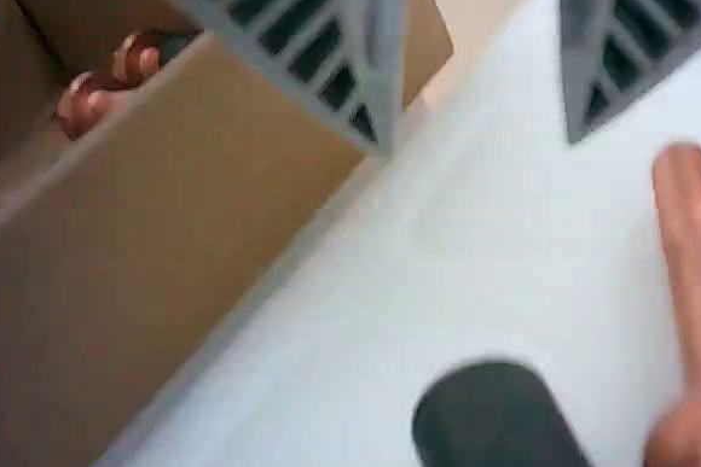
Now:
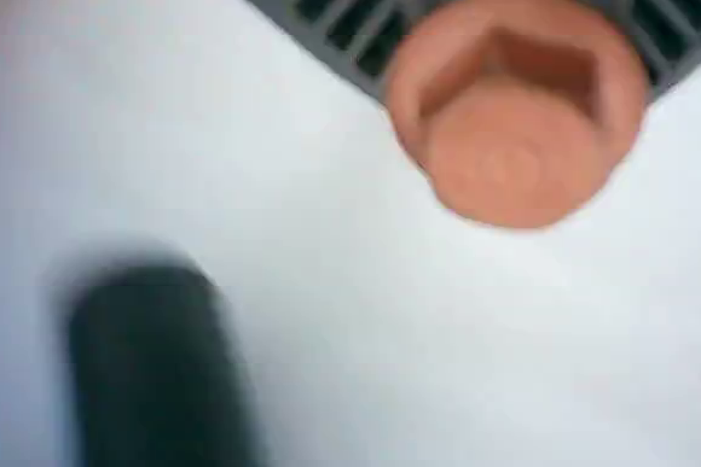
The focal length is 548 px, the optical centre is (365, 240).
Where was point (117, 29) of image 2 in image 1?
out of view
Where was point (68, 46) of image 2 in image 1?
out of view
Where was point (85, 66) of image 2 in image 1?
out of view
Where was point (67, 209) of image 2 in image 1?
out of view
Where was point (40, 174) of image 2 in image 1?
out of view
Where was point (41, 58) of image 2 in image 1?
out of view
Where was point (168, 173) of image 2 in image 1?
out of view
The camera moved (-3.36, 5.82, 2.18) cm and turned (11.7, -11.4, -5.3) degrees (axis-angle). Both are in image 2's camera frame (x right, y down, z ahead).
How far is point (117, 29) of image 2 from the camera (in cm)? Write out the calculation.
Same point in image 1: out of view, so can't triangulate
Estimated depth ≈ 12.4 cm
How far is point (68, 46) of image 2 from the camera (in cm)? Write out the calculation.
Same point in image 1: out of view, so can't triangulate
Estimated depth ≈ 12.6 cm
